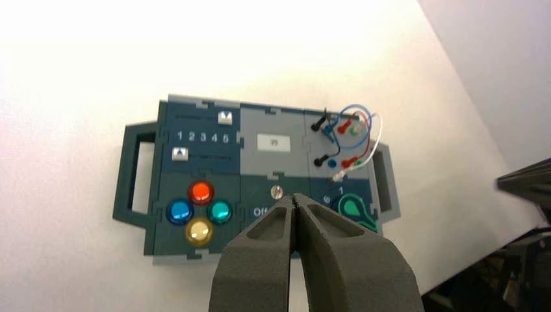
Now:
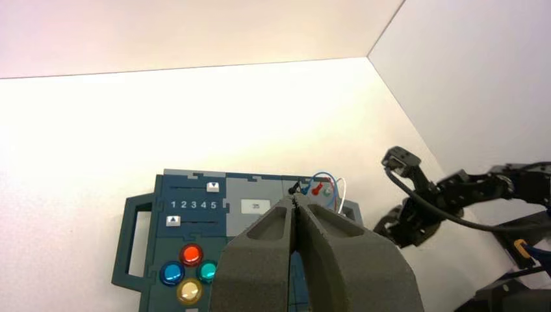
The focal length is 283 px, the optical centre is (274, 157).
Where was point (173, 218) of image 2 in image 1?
[179, 150]
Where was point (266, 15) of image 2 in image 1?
out of view
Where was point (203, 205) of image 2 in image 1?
[214, 138]
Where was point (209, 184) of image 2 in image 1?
[221, 115]
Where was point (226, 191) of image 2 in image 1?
[240, 124]
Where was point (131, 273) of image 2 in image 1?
[134, 208]
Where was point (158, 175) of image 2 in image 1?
[161, 102]
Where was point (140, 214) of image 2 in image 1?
[141, 144]
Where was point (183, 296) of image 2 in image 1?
[192, 236]
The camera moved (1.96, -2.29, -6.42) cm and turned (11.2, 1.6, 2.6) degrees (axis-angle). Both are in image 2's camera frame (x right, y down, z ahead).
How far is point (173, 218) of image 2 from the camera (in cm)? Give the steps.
Match in image 1: (179, 150)
Lens distortion: small
Without the rotation = (179, 150) rotated by (-11.2, -1.6, -2.6) degrees = (170, 211)
Parallax in y = 211 − 218 = -7 px, too small to triangulate
Depth by eye ≈ 41.7 cm
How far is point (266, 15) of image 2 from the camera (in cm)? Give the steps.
Match in image 1: out of view, so can't triangulate
Depth by eye ≈ 64.5 cm
